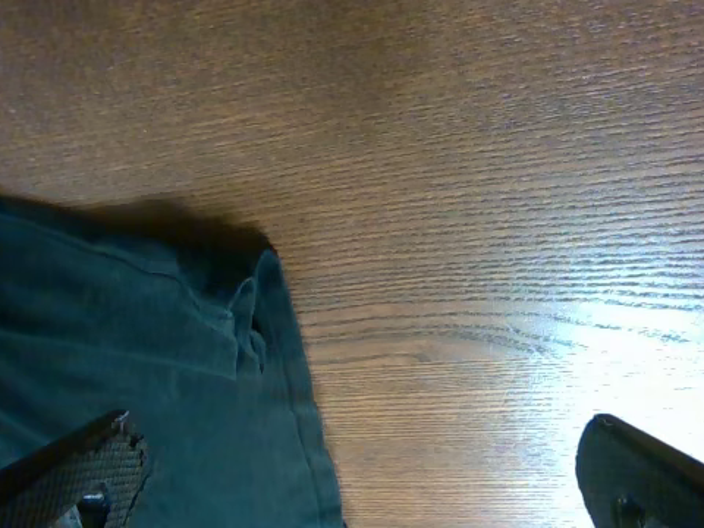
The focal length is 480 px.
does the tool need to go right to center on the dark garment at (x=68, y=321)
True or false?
False
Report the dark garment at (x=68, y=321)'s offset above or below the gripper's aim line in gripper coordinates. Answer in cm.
down 4.0
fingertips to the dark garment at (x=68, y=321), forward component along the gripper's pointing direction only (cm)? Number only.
10.8
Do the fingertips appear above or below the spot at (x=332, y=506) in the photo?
Above
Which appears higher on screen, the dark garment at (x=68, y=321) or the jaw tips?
The dark garment at (x=68, y=321)
